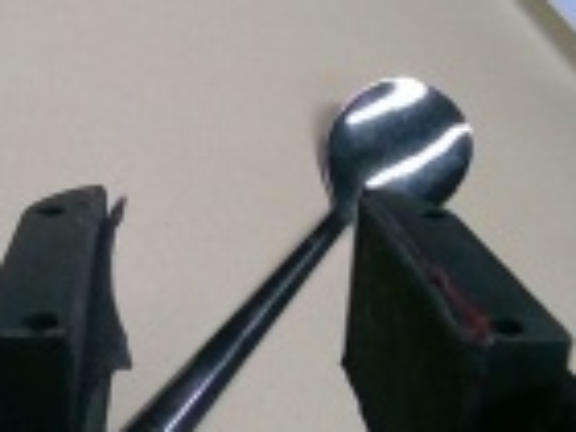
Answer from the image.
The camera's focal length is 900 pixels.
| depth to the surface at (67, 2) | 21 cm |
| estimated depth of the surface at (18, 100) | 18 cm |
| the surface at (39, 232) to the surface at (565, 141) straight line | 30 cm |
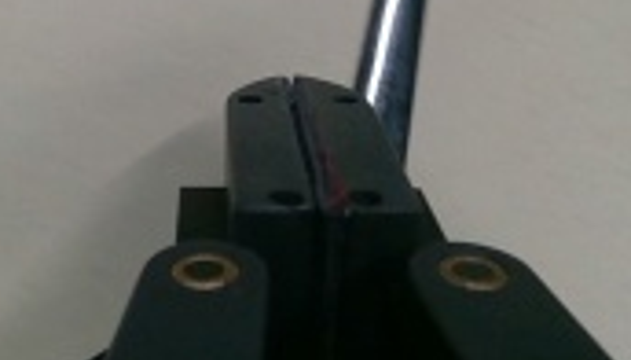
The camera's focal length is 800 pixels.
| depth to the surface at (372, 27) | 13 cm |
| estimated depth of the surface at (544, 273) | 12 cm |
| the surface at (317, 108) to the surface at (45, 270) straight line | 4 cm |
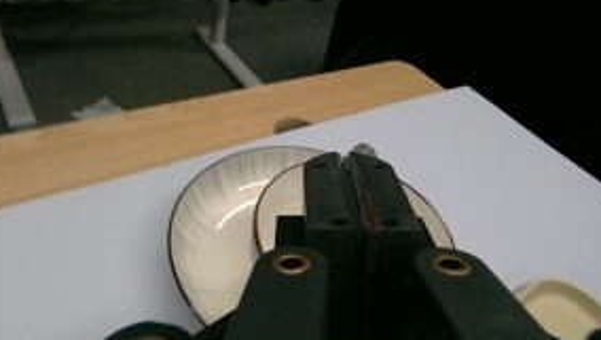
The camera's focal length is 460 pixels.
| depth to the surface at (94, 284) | 27 cm |
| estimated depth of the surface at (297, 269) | 7 cm |
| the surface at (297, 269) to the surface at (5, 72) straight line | 161 cm |
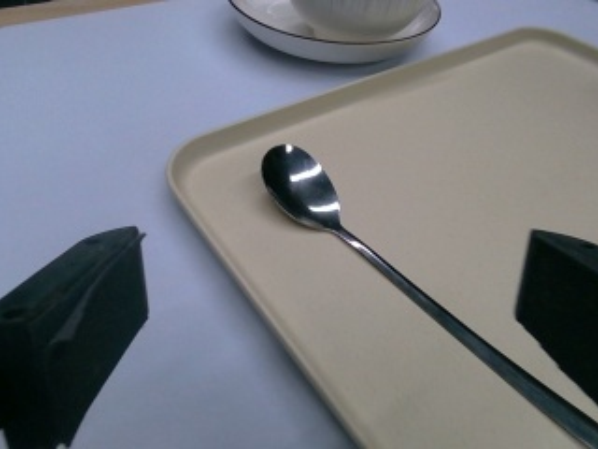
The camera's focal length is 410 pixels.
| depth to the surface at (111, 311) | 7 cm |
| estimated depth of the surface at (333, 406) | 14 cm |
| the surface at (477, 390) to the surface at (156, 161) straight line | 20 cm |
